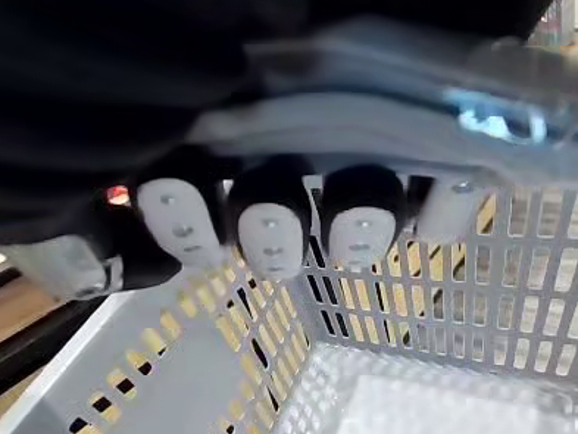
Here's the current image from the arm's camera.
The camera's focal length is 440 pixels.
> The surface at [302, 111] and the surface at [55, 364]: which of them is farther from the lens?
the surface at [55, 364]
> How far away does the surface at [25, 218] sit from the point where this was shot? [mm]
70 millimetres
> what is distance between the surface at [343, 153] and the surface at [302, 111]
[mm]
11 millimetres
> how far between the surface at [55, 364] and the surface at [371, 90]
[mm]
178 millimetres
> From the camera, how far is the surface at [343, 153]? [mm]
77 millimetres
